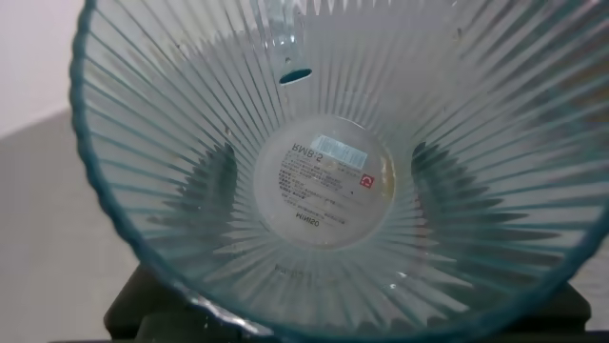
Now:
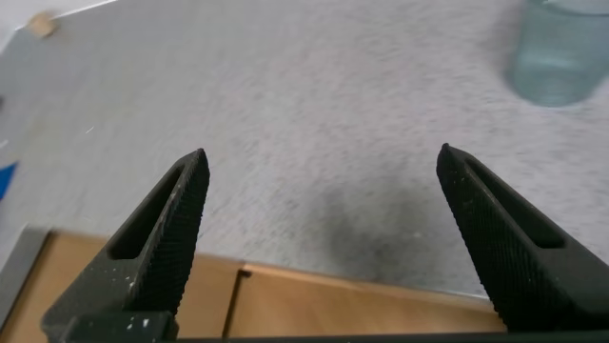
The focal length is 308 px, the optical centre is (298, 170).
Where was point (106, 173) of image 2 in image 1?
out of view
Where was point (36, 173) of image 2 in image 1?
out of view
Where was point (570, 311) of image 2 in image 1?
on the gripper
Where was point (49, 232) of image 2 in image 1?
out of view
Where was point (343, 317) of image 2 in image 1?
out of view
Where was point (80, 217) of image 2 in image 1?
out of view
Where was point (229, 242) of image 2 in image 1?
out of view
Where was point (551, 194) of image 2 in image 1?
out of view
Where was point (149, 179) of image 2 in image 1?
out of view
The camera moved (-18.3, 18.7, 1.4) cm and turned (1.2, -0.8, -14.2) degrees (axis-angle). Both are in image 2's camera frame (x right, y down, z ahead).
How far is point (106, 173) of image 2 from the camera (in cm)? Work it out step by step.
In image 1: out of view, so can't triangulate
Depth by eye ~ 47.6 cm
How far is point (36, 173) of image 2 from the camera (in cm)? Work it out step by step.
In image 1: out of view, so can't triangulate
Depth by eye ~ 55.0 cm
